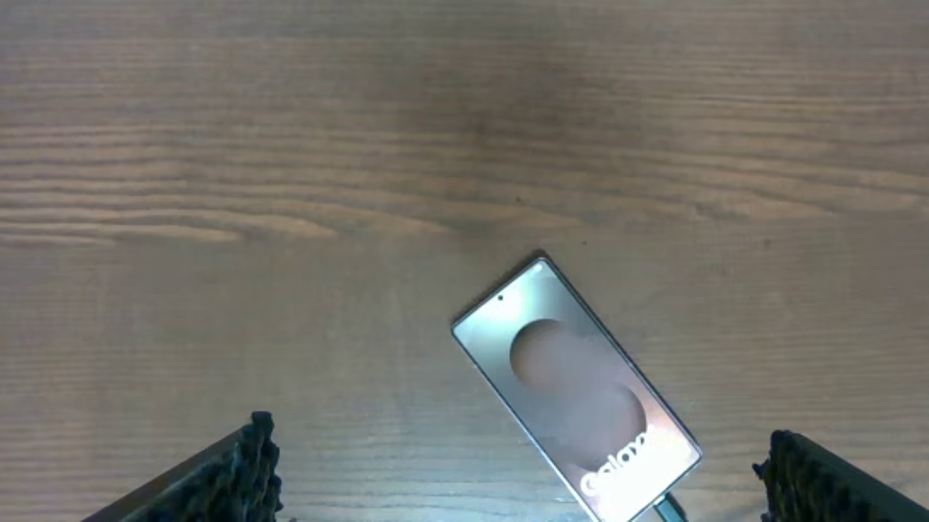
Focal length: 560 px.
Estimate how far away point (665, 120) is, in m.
0.392
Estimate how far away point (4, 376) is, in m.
0.333
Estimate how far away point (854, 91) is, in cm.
40.7
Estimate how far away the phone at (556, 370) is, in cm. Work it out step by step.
True size ≈ 16.4 cm
Edge pixels: (492, 290), (658, 498)
Apparent size = sqrt((658 - 492)^2 + (498 - 290)^2) = 266 px
Depth = focal length * true size / apparent size = 560 * 16.4 / 266 = 34.5 cm
